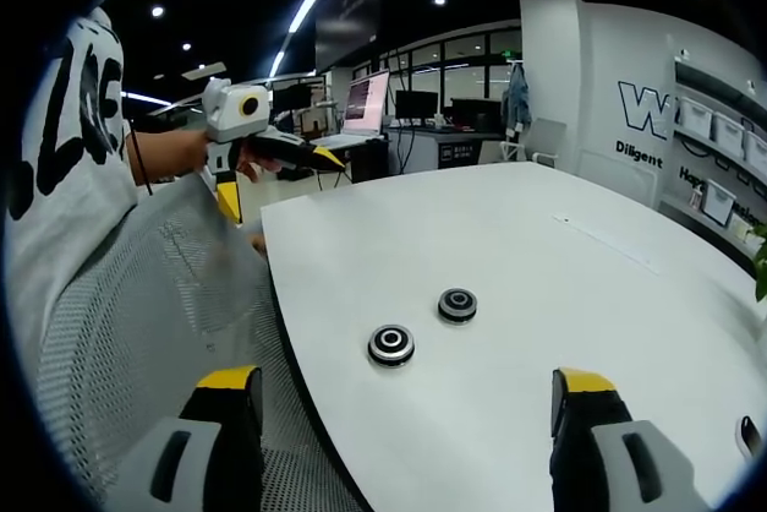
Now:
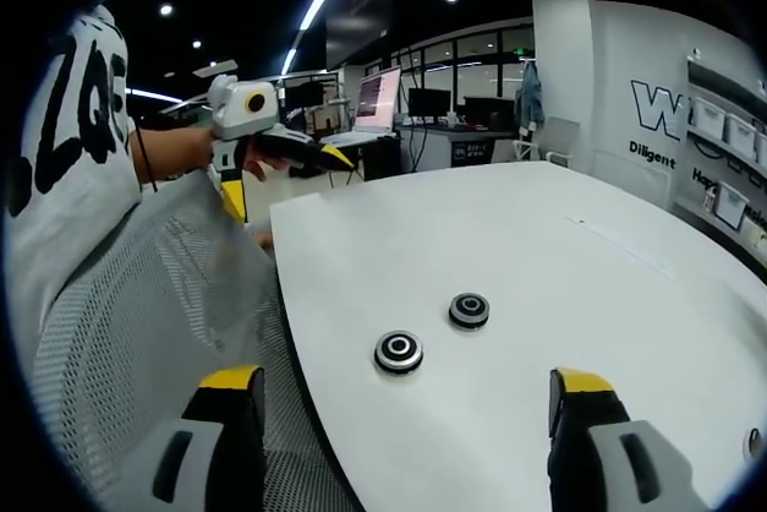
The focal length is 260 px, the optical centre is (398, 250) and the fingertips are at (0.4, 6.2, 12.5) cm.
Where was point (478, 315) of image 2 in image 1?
[466, 309]
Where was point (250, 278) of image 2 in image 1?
[243, 279]
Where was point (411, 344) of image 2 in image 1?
[403, 337]
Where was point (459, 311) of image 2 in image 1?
[447, 305]
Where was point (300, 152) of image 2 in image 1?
[292, 154]
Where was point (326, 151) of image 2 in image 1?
[318, 152]
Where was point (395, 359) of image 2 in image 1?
[388, 351]
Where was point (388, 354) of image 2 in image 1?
[381, 347]
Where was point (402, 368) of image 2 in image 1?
[394, 360]
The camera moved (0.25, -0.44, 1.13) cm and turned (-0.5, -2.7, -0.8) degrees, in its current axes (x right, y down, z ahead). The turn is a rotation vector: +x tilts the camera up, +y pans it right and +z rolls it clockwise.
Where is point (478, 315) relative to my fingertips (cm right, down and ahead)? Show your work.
In image 1: (466, 309)
Lens distortion: small
Corrected for the turn = (466, 309) rotated by (0.5, 2.7, 0.8) degrees = (478, 308)
Parallax in y = 308 - 315 = -7 px, too small to triangulate
Depth ≈ 24.9 cm
Right of the camera ≈ 8.2 cm
Down from the camera ≈ 6.6 cm
Offset = (right, down, depth) - fingertips = (8.2, 6.6, 24.9) - (0.4, 6.2, 12.5) = (7.8, 0.4, 12.4) cm
Between the fingers? no
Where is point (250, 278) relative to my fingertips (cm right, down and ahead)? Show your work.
In image 1: (243, 279)
Lens distortion: too large to triangulate
Depth ≈ 29.2 cm
Right of the camera ≈ -19.0 cm
Down from the camera ≈ 3.6 cm
Offset = (right, down, depth) - fingertips = (-19.0, 3.6, 29.2) - (0.4, 6.2, 12.5) = (-19.4, -2.6, 16.7) cm
Between the fingers? no
